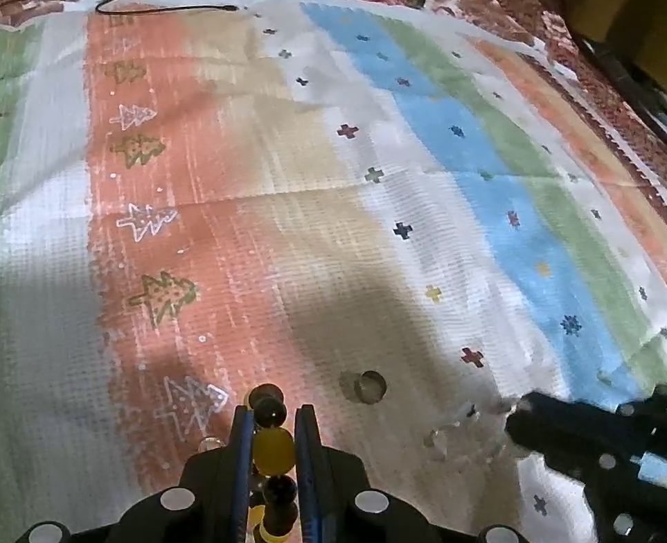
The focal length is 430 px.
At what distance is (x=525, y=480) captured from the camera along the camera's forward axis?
0.775 feet

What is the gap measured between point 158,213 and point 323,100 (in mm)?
224

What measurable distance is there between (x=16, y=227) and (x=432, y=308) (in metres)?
0.30

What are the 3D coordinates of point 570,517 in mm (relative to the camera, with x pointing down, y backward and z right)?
(161, -227, 173)

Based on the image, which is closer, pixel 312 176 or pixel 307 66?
pixel 312 176

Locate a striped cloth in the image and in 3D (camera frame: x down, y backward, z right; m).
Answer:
(195, 193), at (-0.060, -0.300, -0.100)

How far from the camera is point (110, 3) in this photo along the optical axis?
452 mm

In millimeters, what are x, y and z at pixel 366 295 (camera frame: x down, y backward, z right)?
(16, -292, 23)

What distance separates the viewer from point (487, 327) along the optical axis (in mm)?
308

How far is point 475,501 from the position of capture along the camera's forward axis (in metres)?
0.23

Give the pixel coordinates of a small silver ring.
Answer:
[368, 388]

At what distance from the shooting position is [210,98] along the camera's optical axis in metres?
0.37

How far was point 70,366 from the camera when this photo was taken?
0.20m

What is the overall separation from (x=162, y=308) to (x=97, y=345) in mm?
45

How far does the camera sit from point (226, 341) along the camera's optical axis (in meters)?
0.24

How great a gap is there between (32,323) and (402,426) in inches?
9.21

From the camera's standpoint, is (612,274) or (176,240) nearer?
(176,240)

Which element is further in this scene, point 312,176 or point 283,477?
point 312,176

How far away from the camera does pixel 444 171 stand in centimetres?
39.4
